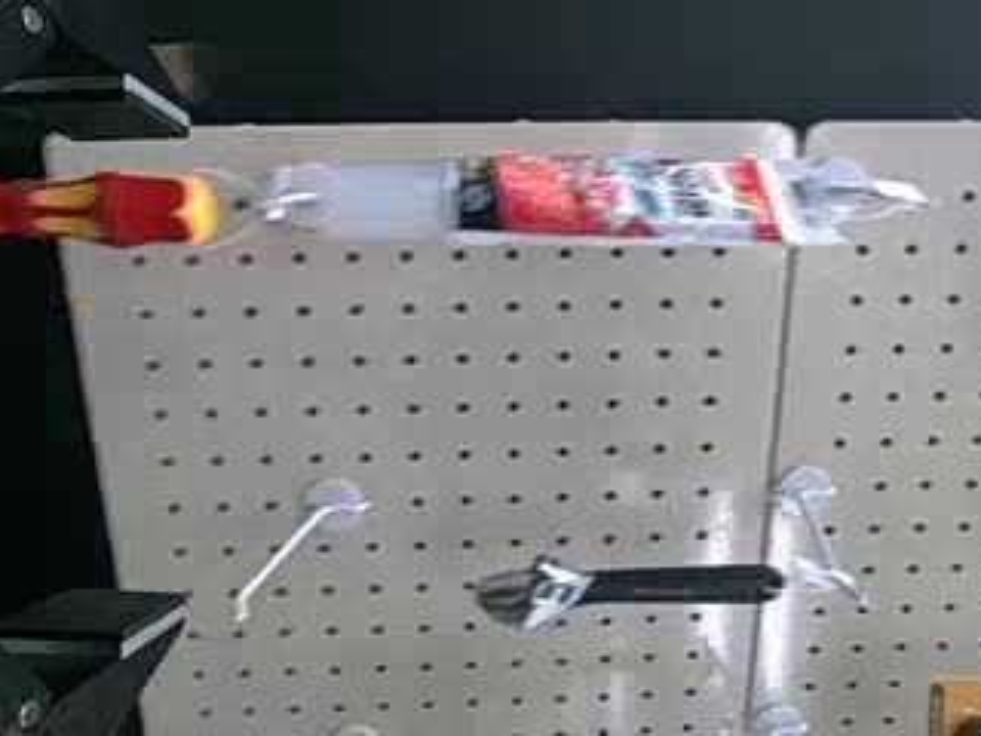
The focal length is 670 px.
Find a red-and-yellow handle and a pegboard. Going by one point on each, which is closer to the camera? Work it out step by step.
Red-and-yellow handle: pixel (124, 210), depth ≈ 25.7 cm
Pegboard: pixel (528, 387), depth ≈ 38.5 cm
Compare the depths: 25.7 < 38.5
Answer: red-and-yellow handle
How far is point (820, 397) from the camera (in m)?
0.39
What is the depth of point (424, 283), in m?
0.37
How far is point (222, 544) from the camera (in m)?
0.40
